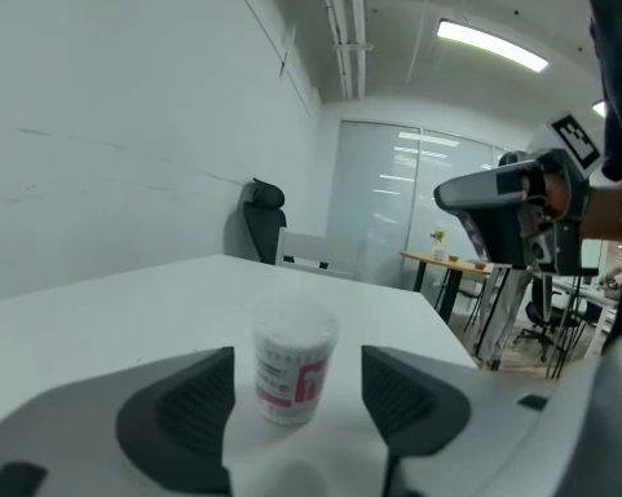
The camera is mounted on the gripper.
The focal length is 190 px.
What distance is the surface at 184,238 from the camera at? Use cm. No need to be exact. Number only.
73
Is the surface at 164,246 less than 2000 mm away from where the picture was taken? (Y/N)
Y
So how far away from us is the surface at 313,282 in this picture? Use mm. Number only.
447
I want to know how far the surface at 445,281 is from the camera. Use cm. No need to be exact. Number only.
217
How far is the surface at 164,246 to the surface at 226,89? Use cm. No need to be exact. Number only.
80
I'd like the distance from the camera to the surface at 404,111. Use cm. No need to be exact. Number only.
220
